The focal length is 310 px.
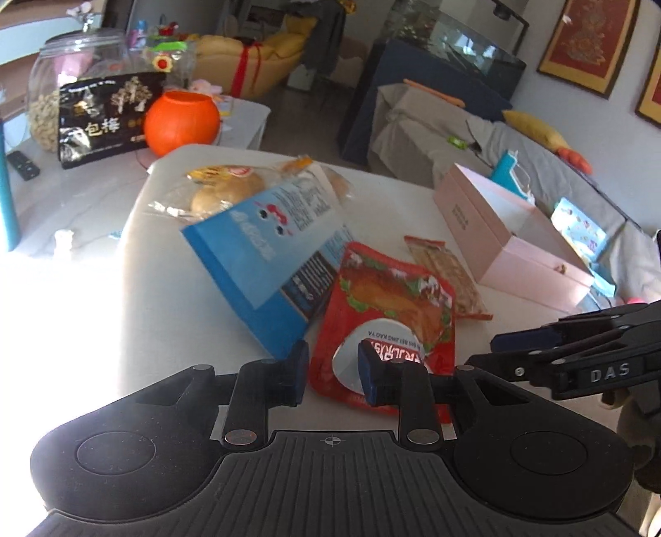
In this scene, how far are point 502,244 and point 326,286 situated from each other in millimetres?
200

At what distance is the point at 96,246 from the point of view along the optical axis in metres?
0.313

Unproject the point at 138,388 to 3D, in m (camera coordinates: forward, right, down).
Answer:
(0.125, -0.097, 0.058)

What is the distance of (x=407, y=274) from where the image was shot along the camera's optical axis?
8.66 inches

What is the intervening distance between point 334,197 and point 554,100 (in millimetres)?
2016

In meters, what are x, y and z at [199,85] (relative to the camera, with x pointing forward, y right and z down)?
(0.742, -0.397, -0.561)

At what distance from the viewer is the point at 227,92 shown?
145.7cm

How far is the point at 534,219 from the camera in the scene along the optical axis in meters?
0.454

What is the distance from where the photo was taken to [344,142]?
77.58 inches

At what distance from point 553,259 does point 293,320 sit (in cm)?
30.2

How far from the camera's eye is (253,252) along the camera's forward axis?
16.5cm

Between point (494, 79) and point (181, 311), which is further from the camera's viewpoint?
point (494, 79)

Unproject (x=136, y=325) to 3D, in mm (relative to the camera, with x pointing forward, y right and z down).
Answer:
(150, -112, 30)

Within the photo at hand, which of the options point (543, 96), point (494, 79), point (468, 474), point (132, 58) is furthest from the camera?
point (494, 79)

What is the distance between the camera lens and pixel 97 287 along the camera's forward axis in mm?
275

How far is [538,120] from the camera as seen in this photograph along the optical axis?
4.088ft

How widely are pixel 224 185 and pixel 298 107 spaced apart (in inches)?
120.12

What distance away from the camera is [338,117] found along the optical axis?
288.1 centimetres

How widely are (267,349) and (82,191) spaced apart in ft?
1.532

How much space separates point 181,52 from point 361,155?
162.4 cm

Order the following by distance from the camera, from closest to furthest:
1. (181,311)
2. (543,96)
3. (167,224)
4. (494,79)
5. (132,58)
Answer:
(181,311) < (167,224) < (132,58) < (543,96) < (494,79)

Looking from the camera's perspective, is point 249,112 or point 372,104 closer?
point 249,112
